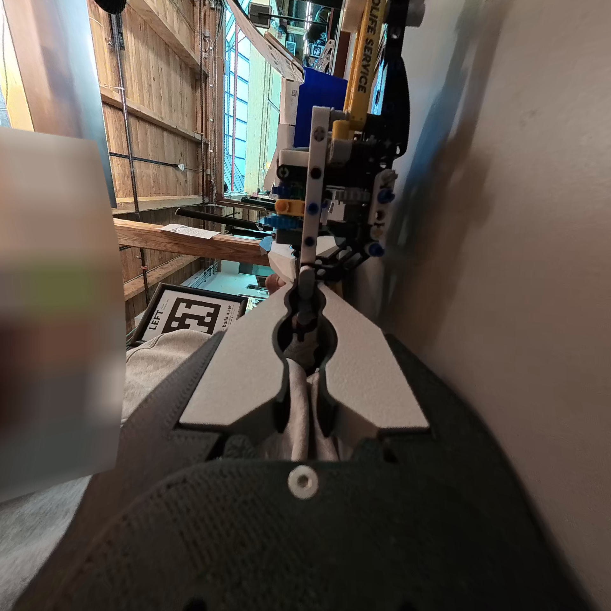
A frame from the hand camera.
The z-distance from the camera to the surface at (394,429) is 0.06 m.
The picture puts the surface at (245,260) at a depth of 2.14 m.
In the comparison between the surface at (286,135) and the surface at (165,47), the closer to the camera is the surface at (286,135).
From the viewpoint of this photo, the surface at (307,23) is 4.01 m away.
